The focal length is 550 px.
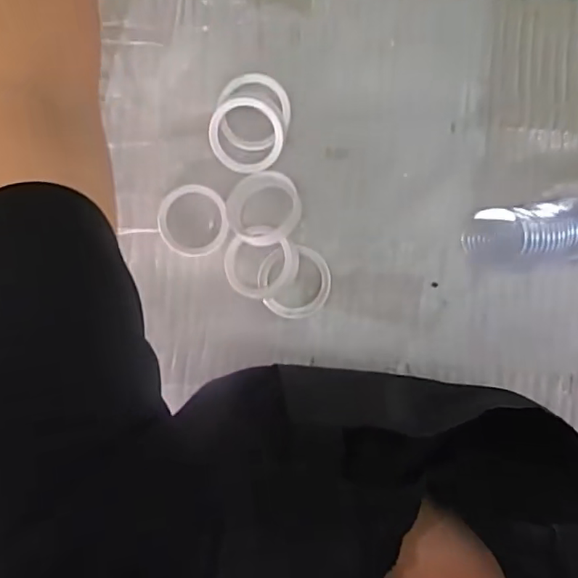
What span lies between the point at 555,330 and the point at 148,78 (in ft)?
1.172

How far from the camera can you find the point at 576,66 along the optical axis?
0.400 m

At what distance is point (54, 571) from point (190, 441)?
3.32 inches

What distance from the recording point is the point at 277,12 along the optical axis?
1.320 feet

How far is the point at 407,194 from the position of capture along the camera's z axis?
1.362 ft

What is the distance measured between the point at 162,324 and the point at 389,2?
0.941 feet

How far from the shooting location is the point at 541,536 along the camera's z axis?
214 millimetres

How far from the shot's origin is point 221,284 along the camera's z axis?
1.365 ft

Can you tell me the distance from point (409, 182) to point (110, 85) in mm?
235

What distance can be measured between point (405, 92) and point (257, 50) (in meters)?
0.113

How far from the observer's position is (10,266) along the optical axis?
235 millimetres

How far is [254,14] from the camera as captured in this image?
1.321 ft

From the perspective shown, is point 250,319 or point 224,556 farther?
point 250,319

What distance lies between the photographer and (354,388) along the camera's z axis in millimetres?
312

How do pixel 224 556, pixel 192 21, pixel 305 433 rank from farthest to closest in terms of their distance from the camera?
pixel 192 21
pixel 305 433
pixel 224 556

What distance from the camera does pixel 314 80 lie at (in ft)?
1.330

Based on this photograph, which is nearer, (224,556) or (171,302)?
(224,556)

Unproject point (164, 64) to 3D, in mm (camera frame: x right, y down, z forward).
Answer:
(-92, -166, 407)

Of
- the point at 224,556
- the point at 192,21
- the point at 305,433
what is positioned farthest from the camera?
the point at 192,21

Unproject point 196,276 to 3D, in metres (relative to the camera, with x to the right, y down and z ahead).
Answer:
(-0.071, -0.010, 0.416)

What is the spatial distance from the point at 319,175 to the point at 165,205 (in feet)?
0.383

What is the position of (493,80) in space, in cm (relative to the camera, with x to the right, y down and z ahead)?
(14.6, -14.9, 40.2)

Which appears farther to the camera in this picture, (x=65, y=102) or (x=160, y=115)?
(x=160, y=115)
